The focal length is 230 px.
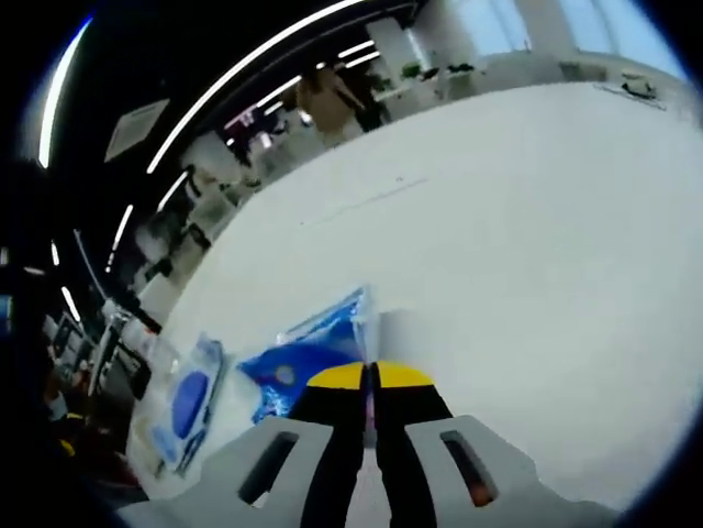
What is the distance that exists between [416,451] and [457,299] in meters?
0.143

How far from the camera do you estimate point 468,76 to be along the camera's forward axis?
6.419ft

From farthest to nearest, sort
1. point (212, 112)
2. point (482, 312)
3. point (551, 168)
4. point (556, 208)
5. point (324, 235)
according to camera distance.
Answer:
point (212, 112), point (324, 235), point (551, 168), point (556, 208), point (482, 312)

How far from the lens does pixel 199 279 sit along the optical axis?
1.820ft

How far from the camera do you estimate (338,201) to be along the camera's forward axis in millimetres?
425

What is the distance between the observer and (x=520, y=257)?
0.544ft

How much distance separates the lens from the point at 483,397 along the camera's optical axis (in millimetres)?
110

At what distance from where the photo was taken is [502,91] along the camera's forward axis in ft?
2.047

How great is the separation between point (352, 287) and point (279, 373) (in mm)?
117

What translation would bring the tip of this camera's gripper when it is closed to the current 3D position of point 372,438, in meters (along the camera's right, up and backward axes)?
(-0.003, -0.062, 0.008)

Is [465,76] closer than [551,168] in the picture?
No

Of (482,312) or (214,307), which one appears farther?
(214,307)

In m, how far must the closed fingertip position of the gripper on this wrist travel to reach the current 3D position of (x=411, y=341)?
0.048

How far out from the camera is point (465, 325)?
0.154 m

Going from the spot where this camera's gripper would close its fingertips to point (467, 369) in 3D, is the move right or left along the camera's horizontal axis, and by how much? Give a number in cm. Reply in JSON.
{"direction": "right", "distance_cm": 5.9}

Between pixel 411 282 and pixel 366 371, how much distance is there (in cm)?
12.2

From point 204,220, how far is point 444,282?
8.553 ft

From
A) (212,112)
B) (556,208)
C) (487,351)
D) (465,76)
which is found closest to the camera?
(487,351)

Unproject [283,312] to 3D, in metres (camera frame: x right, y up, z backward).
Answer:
(-0.091, -0.064, -0.264)

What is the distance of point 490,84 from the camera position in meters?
1.942

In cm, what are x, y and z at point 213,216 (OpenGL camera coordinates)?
(-160.7, 47.0, -216.2)

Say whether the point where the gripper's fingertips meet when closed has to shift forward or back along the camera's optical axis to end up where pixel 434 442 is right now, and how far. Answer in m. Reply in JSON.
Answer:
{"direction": "back", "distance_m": 0.081}

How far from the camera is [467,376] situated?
0.126 m

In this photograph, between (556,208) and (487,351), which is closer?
(487,351)

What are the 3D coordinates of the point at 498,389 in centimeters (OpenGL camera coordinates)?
(8.5, -8.1, -10.9)

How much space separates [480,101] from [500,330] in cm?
81.5

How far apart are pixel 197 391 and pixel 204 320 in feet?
0.600
